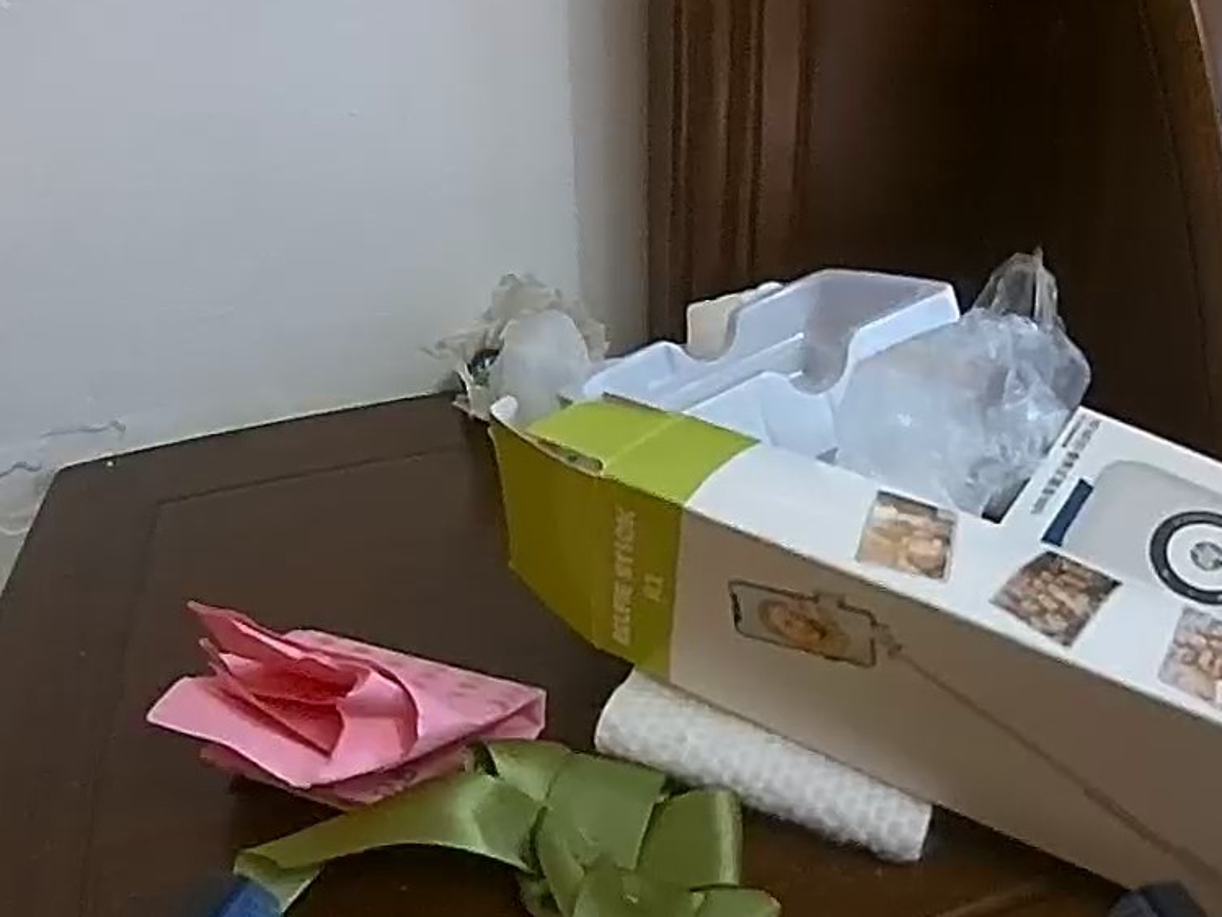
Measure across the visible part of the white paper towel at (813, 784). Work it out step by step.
Actual span ~ 7.9 cm
Opposite edges: (606, 706), (927, 828)
Apparent span = sqrt((927 - 606)**2 + (828 - 706)**2) = 343 px
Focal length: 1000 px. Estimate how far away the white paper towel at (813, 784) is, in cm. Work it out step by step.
Distance from the camera = focal length * actual span / apparent span = 1000 * 7.9 / 343 = 23.0 cm
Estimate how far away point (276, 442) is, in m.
0.404
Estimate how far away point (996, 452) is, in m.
0.270
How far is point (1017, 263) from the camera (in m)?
0.367
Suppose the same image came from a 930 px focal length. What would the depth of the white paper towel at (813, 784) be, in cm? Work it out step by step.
Distance from the camera = focal length * actual span / apparent span = 930 * 7.9 / 343 = 21.4 cm
